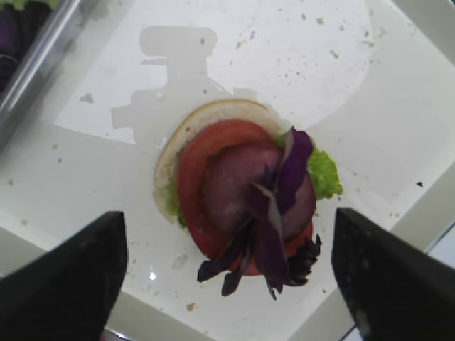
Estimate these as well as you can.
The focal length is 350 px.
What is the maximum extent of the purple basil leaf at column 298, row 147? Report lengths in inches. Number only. 1.6
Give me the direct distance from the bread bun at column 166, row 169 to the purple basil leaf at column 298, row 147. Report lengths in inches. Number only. 2.8
